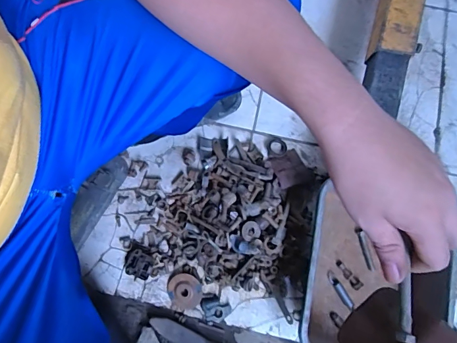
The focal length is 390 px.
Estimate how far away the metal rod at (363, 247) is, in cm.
79.2
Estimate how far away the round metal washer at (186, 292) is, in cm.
77.9
